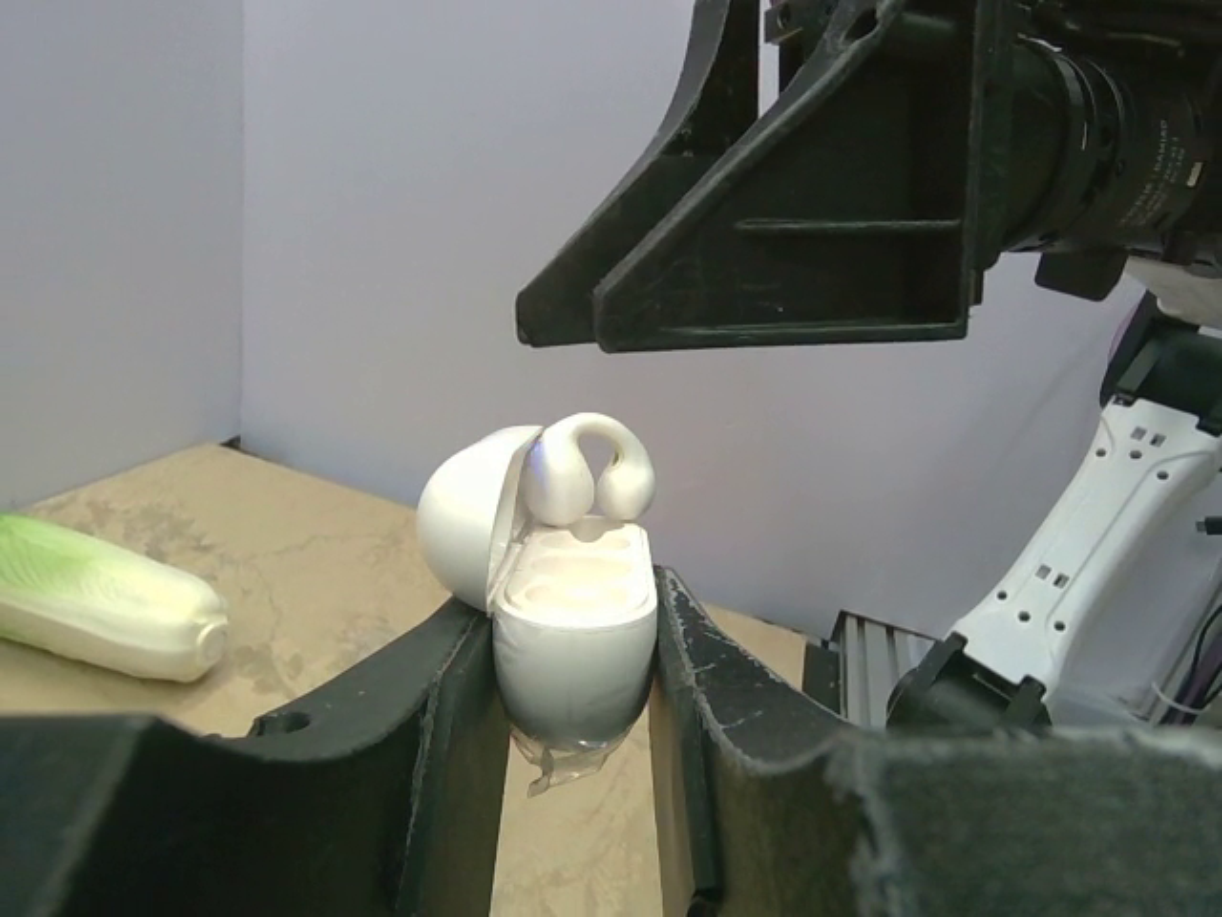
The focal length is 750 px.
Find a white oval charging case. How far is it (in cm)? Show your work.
Pixel: (516, 543)
Opposite edges: (446, 584), (654, 581)
Size in pixels = sqrt((654 - 446)^2 + (584 - 581)^2) = 208 px
True size ≈ 3.2 cm
Depth = focal length * true size / size in pixels = 750 * 3.2 / 208 = 11.5 cm
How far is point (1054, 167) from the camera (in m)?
0.192
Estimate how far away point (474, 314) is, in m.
0.774
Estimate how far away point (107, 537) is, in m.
0.643
